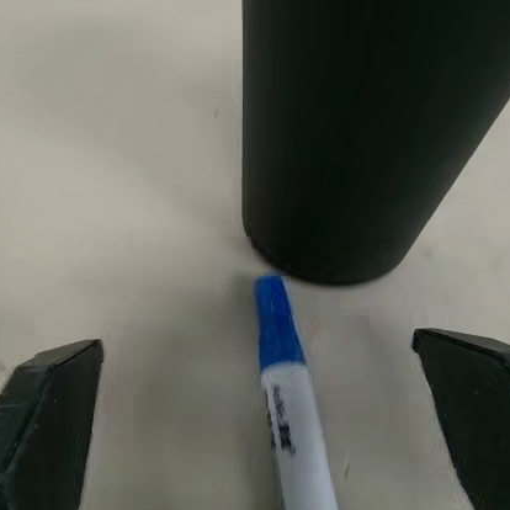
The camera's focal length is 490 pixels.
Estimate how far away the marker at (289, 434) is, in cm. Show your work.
Physical span ≈ 1.2 cm
Endpoints: (272, 437), (321, 429)
Span in pixels = sqrt((321 - 272)^2 + (437 - 429)^2) = 50 px
Distance = focal length * physical span / span in pixels = 490 * 1.2 / 50 = 11.8 cm
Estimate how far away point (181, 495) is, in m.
0.123
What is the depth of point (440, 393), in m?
0.096
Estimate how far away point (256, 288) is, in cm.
14.6
